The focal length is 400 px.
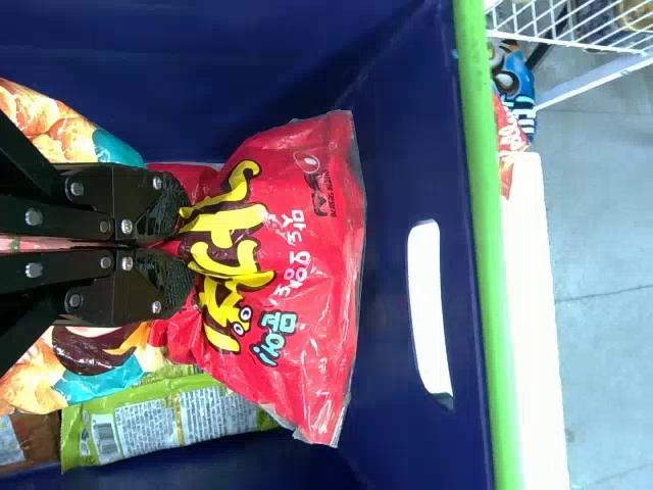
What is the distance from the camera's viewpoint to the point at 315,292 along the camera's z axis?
18.6 centimetres

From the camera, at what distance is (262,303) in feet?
0.597

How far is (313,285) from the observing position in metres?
0.186
